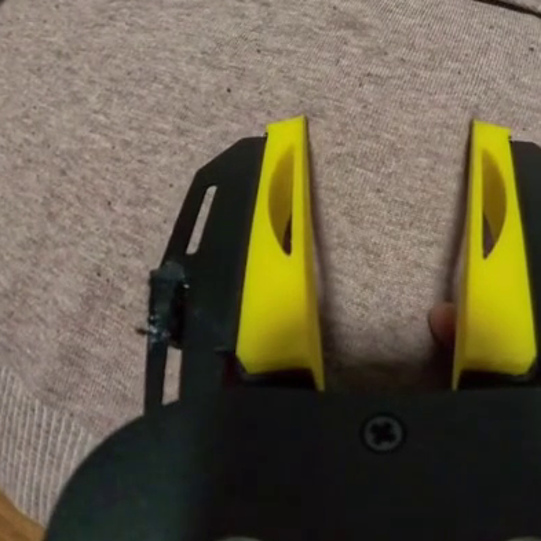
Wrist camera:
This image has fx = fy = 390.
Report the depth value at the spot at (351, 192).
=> 149 mm
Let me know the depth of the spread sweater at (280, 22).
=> 165 mm
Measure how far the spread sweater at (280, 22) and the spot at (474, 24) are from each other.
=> 101 mm
